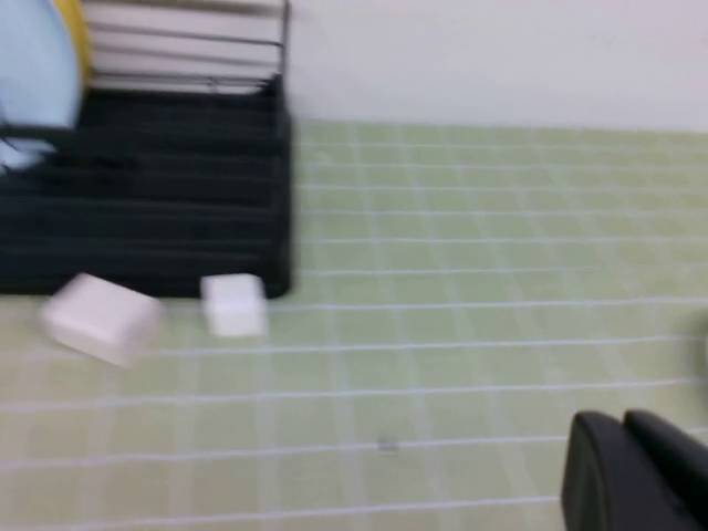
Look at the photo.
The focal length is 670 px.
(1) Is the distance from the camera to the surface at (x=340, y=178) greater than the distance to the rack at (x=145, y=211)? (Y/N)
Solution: Y
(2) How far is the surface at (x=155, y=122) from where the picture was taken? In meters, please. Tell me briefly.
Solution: The surface at (x=155, y=122) is at a depth of 0.645m.
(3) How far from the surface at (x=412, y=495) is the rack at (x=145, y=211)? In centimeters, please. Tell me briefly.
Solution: A string stretched from the rack at (x=145, y=211) to the surface at (x=412, y=495) would measure 29.4cm.
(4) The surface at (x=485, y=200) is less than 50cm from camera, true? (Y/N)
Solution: N
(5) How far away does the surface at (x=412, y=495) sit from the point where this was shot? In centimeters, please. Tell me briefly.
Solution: The distance between the lens and the surface at (x=412, y=495) is 40.8cm.
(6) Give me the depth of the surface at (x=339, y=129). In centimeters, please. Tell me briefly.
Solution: Measured from the camera, the surface at (x=339, y=129) is 70.4cm away.
